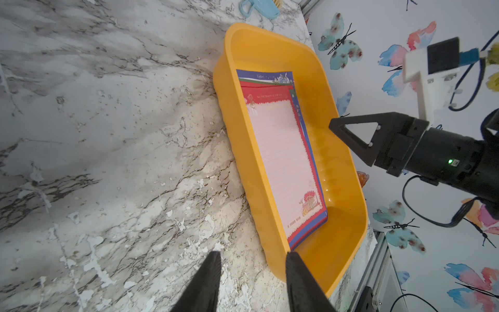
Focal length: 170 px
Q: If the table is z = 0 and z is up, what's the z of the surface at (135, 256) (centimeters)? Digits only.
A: 0.0
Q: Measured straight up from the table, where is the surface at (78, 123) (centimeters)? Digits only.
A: 0.0
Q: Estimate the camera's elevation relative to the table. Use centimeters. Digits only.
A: 21.3
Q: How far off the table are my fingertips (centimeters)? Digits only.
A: 13.0
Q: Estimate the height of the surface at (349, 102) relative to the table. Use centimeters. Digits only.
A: 2.1
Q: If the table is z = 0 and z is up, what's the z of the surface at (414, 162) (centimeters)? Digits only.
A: 17.7
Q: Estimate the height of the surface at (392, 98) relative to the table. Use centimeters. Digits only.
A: 12.2
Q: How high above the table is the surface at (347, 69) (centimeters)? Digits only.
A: 4.3
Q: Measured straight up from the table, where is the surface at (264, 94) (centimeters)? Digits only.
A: 1.6
